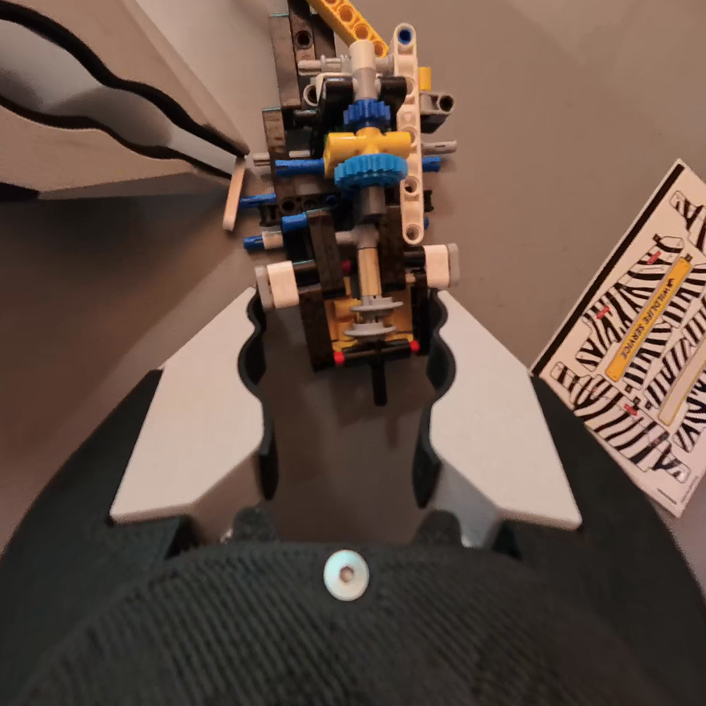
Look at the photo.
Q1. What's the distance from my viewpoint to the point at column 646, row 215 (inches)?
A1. 7.1 in.

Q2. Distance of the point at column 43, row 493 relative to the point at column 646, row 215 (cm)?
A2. 24.9 cm.

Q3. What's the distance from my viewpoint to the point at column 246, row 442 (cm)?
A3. 7.4 cm.

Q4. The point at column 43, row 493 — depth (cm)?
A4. 6.6 cm.

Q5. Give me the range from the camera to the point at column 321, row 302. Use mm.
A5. 122 mm.

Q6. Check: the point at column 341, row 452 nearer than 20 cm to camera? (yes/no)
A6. Yes.

